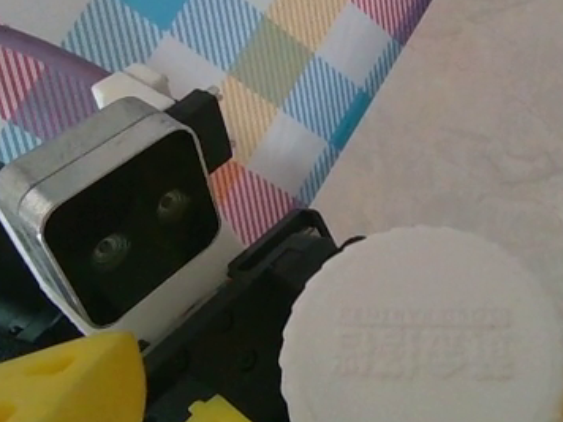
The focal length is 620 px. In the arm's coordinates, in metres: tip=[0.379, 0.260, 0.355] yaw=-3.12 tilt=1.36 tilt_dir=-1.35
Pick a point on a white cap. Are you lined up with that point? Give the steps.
White cap: pixel (424, 359)
Spot straight below the gripper: (355, 362)
Gap right in the image ~ 0.012 m
Gap up in the image ~ -0.003 m
Image right, in the arm's axes = (cos(yaw), sin(yaw)) = (cos(-3.12), sin(-3.12)) = (-1.000, -0.022)
Image up, in the arm's axes = (-sin(yaw), cos(yaw)) = (0.022, -1.000)
Move = gap right * image right + gap up * image up = 0.012 * (-1.000, -0.022) + (-0.003) * (0.022, -1.000) = (-0.012, 0.003) m
Goal = tip + move = (0.379, 0.260) + (-0.012, 0.003) = (0.367, 0.263) m
Length of the move = sqrt((-0.012)**2 + 0.003**2) = 0.012 m
Lined up (within 0.02 m)? 0.012 < 0.02, so yes
